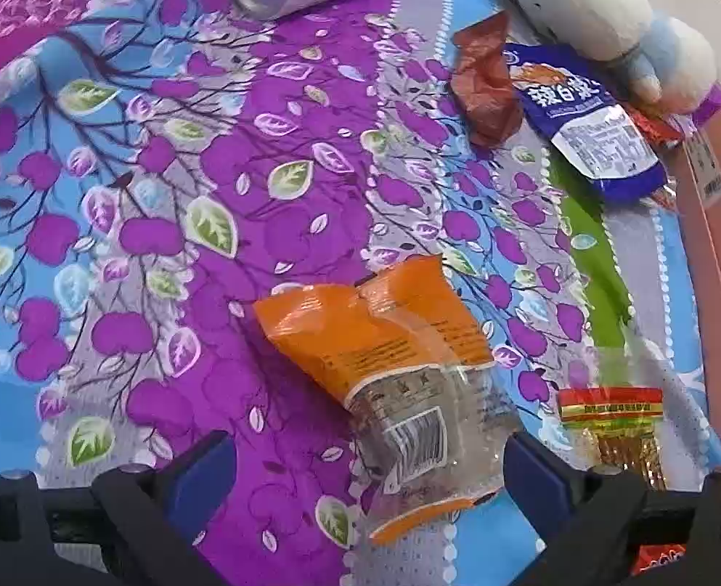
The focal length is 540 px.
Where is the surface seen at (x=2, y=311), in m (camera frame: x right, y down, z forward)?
(-0.135, 0.005, 0.173)

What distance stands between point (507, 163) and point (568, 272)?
97 millimetres

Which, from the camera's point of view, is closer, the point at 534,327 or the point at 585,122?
the point at 534,327

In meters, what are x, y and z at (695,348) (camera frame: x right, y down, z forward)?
(0.244, 0.038, 0.342)

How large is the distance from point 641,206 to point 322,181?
27.8cm

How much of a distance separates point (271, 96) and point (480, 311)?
157 millimetres

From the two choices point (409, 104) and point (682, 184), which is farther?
point (682, 184)

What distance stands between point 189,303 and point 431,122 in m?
0.206

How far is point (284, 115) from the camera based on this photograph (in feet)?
0.898

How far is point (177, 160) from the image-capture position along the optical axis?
0.237 meters

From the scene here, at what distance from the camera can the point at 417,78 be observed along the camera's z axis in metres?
0.356

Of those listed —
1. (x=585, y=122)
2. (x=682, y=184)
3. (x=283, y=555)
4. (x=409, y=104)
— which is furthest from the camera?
(x=682, y=184)

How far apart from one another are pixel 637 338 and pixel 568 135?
0.161 meters

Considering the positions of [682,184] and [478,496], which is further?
[682,184]

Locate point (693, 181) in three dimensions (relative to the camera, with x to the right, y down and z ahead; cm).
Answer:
(29.4, -10.2, 41.3)

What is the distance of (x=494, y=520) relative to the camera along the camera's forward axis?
0.712 feet

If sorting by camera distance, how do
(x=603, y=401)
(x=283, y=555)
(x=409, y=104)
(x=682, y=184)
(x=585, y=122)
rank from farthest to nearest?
(x=682, y=184) → (x=585, y=122) → (x=409, y=104) → (x=603, y=401) → (x=283, y=555)

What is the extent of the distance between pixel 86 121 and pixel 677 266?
410 millimetres

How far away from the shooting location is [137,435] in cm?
17.7

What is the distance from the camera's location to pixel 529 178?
1.197 ft

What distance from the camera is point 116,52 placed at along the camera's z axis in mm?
235

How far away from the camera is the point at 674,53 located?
426mm

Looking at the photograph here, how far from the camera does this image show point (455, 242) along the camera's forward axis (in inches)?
11.46
